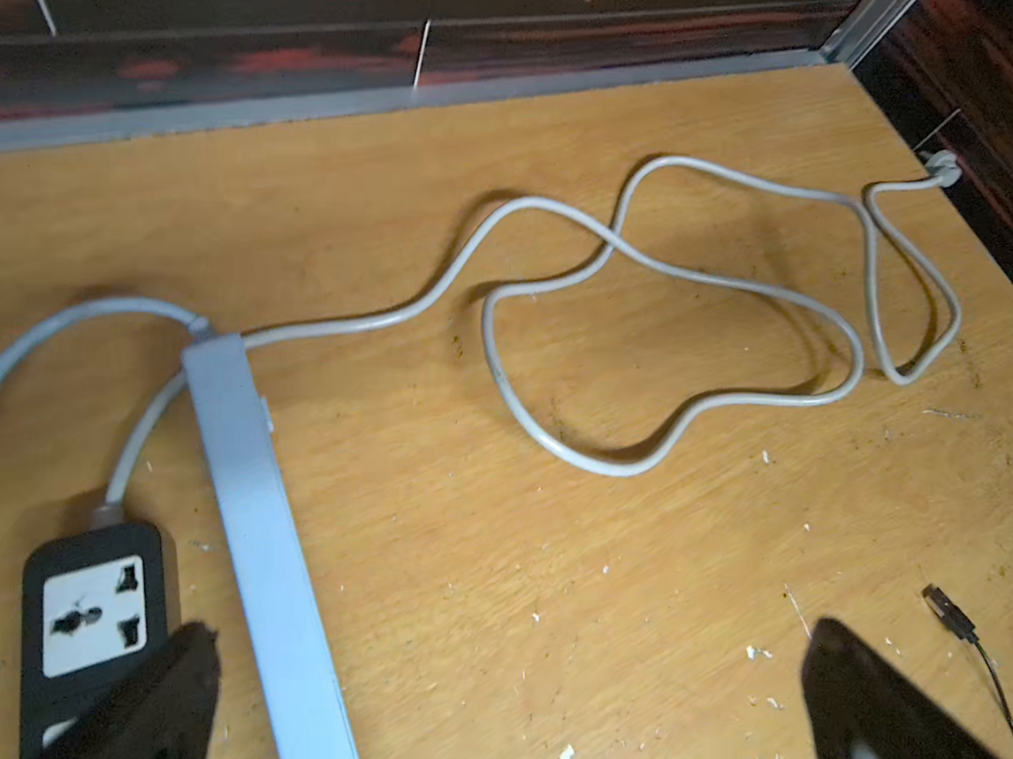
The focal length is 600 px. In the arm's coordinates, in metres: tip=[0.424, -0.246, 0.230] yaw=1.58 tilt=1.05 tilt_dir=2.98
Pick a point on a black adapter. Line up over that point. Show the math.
Black adapter: at (102, 575)
Where the gripper would land: (362, 683)
Gap right in the image ≈ -0.112 m
Gap up in the image ≈ 0.033 m
Image right, in the arm's axes = (cos(yaw), sin(yaw)) = (cos(1.58), sin(1.58)) = (-0.009, 1.000)
Image up, in the arm's axes = (-sin(yaw), cos(yaw)) = (-1.000, -0.009)
Move = gap right × image right + gap up × image up = -0.112 × (-0.009, 1.000) + 0.033 × (-1.000, -0.009) = (-0.032, -0.112) m
Target = tip + move = (0.424, -0.246) + (-0.032, -0.112) = (0.392, -0.358) m
Distance to move = √((-0.032)² + (-0.112)²) = 0.116 m
Already lined up (within 0.02 m)? 0.116 ≥ 0.02, so no
